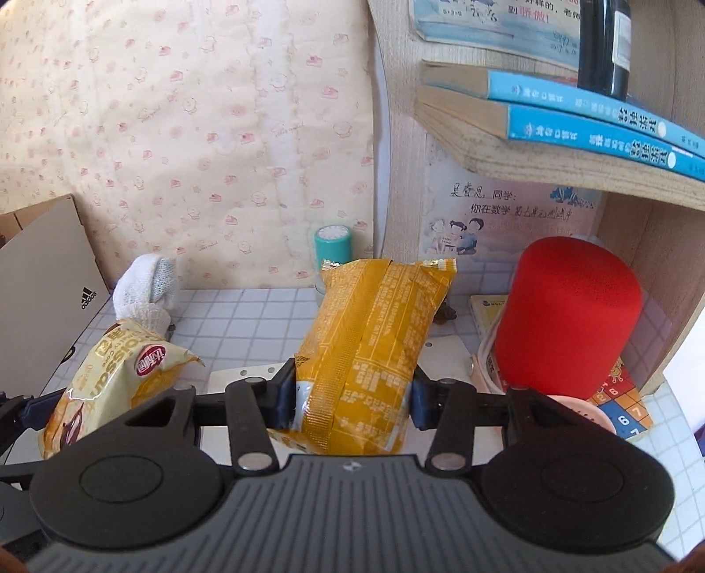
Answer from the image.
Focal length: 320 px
Q1. What's the depth of pixel (260, 106) in this frame?
A1. About 18 cm.

Q2. From where this photo was taken, how far away is the red cylindrical fabric-covered speaker located at (569, 318)?
A2. Approximately 12 cm.

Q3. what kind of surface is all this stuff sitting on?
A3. a white surface with a grid pattern

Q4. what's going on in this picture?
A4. a black gripper is holding an orange-yellow foil packet over a cluttered desk, with a red rounded cylinder, another packet, a box and a shelf of books around it.

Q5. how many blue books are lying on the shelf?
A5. two

Q6. So how far away from us is the point located at (445, 352) in this picture?
A6. About 21 cm from the camera.

